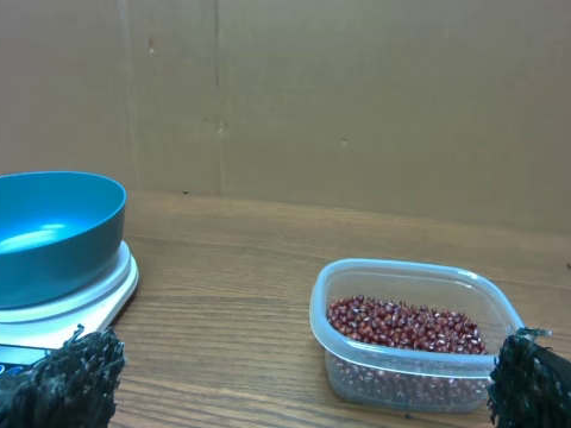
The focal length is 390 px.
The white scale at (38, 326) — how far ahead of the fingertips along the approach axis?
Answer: 17.2 cm
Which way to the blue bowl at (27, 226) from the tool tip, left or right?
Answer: left
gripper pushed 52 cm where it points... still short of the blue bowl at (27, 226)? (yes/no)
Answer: no
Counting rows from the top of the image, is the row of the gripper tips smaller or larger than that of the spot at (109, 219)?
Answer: larger
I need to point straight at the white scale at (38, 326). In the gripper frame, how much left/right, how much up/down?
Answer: left by 22.5 cm; down by 14.4 cm
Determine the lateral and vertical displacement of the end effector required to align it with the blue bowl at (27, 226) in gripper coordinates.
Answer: left by 29.7 cm; down by 10.8 cm
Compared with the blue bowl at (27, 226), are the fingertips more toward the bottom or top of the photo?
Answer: bottom
